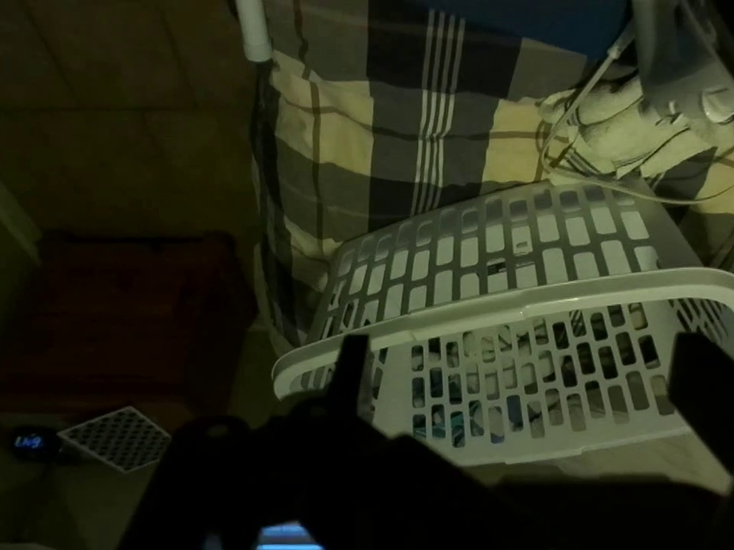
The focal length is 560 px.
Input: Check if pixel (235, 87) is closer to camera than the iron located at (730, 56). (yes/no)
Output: no
